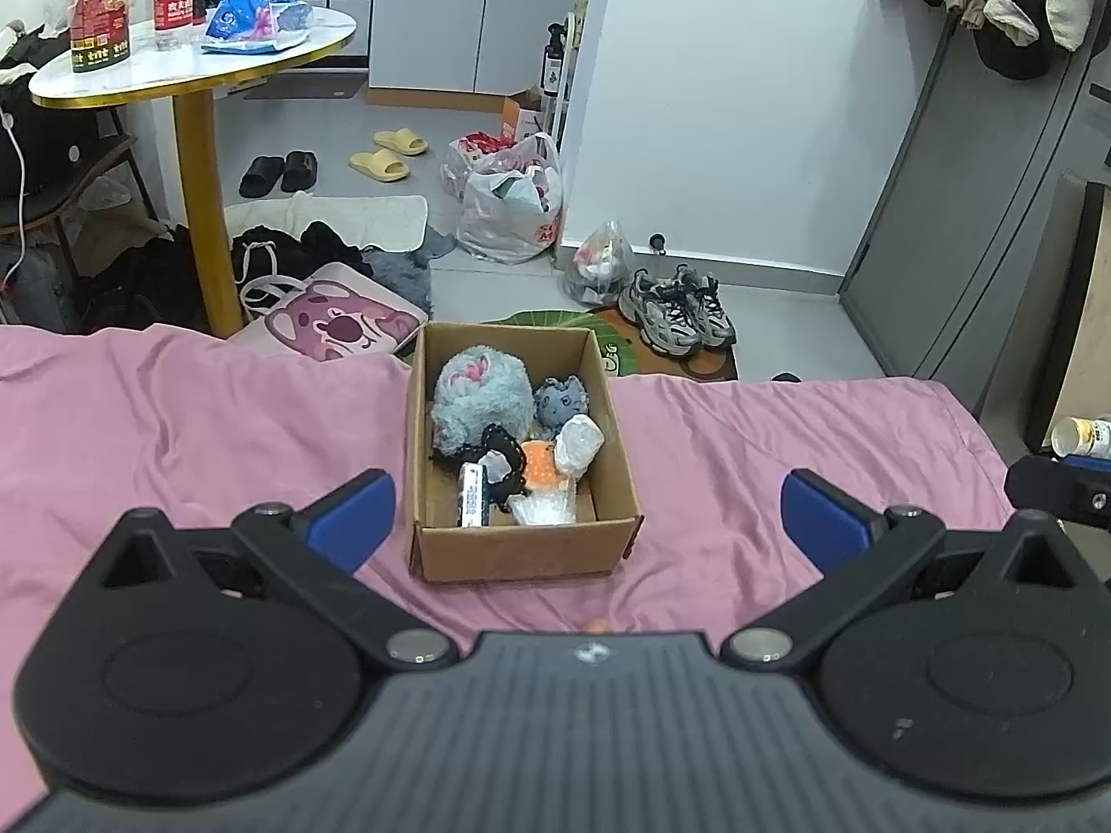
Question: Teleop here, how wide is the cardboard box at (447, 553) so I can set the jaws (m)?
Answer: I'd put it at 0.165 m.

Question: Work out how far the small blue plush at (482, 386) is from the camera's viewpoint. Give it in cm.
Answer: 48.4 cm, roughly.

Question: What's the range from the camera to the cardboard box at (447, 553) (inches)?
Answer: Approximately 14.7 in.

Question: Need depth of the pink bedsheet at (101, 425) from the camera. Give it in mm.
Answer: It's 427 mm away.

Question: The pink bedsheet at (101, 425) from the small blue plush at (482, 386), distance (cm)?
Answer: Best guess: 40.0 cm.

